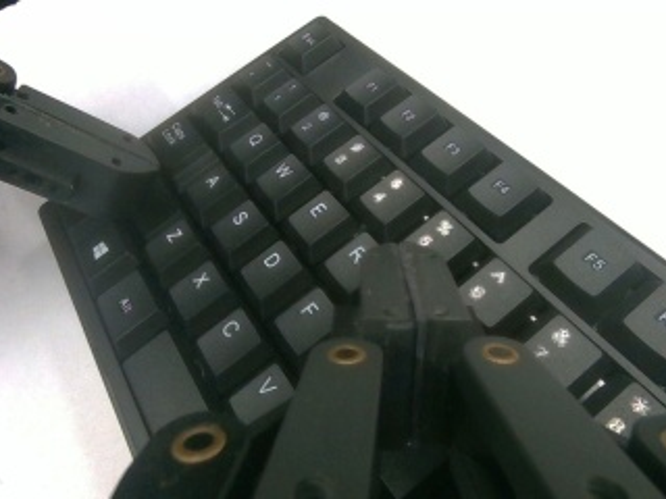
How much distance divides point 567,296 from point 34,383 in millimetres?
157

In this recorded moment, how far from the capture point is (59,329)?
6.06 inches

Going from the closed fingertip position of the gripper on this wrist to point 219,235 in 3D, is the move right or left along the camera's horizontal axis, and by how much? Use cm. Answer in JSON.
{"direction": "left", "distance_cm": 4.7}

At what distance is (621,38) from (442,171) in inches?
4.09

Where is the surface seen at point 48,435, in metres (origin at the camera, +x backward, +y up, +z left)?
(-0.136, -0.055, 0.083)

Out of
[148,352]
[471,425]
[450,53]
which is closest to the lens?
[471,425]

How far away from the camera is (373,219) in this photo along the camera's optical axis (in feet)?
0.40

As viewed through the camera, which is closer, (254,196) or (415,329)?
(415,329)

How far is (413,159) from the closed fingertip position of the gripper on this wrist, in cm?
4.0

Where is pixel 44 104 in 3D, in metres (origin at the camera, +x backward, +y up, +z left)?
(-0.134, 0.042, 0.083)

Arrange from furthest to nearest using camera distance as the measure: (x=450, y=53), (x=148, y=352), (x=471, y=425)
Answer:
1. (x=450, y=53)
2. (x=148, y=352)
3. (x=471, y=425)

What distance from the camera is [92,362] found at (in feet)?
0.48

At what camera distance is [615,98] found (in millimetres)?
149

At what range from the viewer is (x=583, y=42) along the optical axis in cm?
16.4

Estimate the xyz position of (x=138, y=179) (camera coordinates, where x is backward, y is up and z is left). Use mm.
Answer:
(-139, 21, 58)

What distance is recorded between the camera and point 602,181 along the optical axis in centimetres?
13.5

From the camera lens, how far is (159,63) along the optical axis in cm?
21.7

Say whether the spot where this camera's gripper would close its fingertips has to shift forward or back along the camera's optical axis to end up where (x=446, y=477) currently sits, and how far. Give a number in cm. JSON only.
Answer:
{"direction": "back", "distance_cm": 3.4}

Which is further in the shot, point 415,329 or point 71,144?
point 71,144

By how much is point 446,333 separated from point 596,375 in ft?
0.14

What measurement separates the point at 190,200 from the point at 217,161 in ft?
0.06

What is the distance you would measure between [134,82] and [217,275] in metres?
0.14

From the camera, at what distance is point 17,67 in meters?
0.24

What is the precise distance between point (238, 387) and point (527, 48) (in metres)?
0.16

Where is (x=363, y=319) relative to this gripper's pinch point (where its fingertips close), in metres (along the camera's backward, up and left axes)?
(0.037, -0.003, 0.010)

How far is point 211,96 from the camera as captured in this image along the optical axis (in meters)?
0.17
